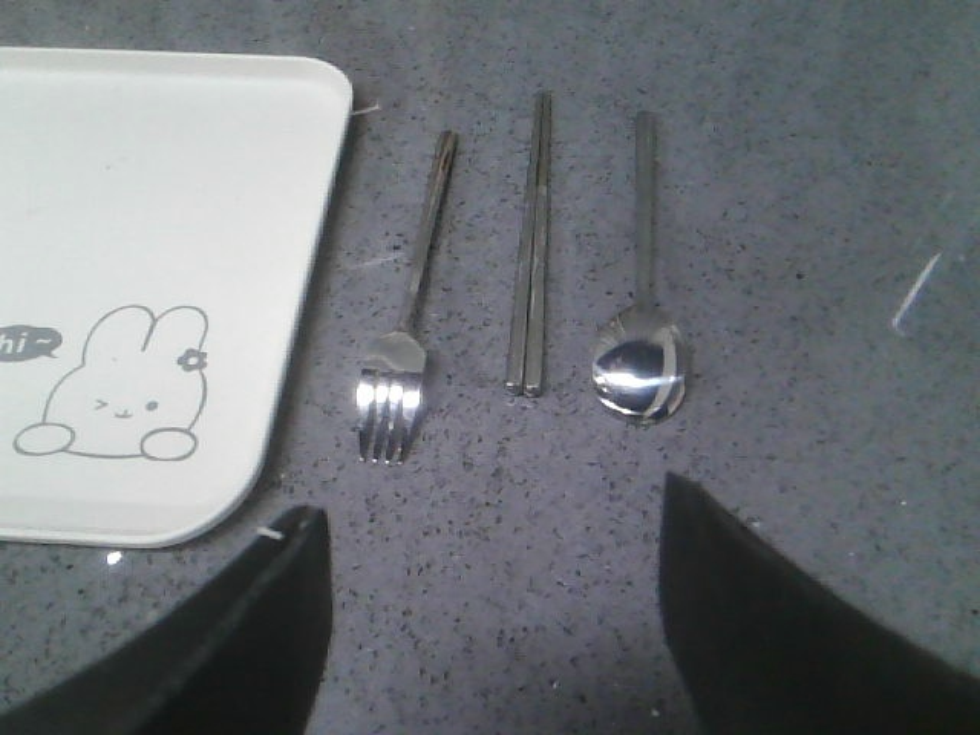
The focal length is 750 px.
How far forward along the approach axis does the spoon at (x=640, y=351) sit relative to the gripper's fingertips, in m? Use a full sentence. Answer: Along the gripper's pointing direction, the spoon at (x=640, y=351) lies ahead of the fingertips by 0.184 m.
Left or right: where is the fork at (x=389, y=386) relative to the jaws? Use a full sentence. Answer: The fork at (x=389, y=386) lies to the gripper's left.
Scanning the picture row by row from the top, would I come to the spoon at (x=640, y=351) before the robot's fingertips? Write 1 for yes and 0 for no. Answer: 1.
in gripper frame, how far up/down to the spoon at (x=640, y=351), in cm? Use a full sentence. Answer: The up/down move of the end effector in its own frame that lines it up with the spoon at (x=640, y=351) is 3.5 cm down.
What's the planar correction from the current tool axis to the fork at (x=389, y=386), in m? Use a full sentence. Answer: To center the fork at (x=389, y=386) on the tool axis, the gripper moves 0.041 m left and 0.045 m down.
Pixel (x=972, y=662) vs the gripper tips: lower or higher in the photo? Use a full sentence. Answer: Pixel (x=972, y=662) is lower in the photo.
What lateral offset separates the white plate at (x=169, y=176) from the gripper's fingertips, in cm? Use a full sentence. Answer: With respect to the gripper tips, the lateral displacement of the white plate at (x=169, y=176) is 15.6 cm left.
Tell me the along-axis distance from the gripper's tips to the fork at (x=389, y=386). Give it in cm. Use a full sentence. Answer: Measured along the approach axis, the fingertips are short of the fork at (x=389, y=386) by 17.1 cm.
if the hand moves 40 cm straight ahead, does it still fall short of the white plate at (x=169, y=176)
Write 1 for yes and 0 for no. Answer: 0
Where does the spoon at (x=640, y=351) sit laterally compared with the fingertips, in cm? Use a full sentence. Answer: Taken left-right from the claw, the spoon at (x=640, y=351) is located 5.8 cm right.
